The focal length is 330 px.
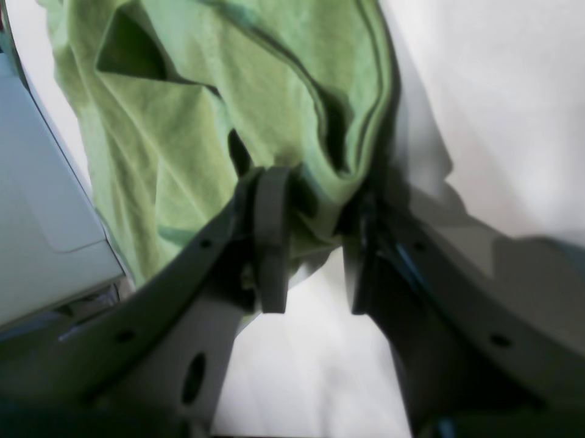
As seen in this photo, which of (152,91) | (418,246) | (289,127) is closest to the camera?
(418,246)

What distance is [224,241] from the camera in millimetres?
81

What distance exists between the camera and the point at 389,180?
11.3 centimetres

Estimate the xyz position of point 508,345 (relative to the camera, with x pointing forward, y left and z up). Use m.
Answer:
(0.052, -0.035, -0.020)

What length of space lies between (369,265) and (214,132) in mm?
90

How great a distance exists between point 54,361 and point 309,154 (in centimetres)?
7.3

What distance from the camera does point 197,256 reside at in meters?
0.08

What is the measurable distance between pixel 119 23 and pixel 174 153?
0.06m

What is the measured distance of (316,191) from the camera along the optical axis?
0.319ft

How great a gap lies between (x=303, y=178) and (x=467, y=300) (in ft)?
0.18

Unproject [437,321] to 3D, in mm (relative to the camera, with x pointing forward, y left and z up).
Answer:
(60, -27, -19)

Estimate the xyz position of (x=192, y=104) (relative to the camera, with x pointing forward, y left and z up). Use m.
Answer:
(0.144, 0.042, 0.048)

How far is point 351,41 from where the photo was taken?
0.09 m

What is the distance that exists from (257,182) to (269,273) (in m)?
0.03

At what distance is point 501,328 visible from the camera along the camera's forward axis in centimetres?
5.5

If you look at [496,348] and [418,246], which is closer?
[496,348]

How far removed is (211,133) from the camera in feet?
0.47

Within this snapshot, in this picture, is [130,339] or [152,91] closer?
[130,339]

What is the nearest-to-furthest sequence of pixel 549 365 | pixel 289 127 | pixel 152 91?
pixel 549 365 < pixel 289 127 < pixel 152 91

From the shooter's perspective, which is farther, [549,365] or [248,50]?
[248,50]

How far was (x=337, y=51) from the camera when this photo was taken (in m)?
0.09

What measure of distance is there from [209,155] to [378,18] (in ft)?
0.29

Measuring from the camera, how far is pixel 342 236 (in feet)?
0.34
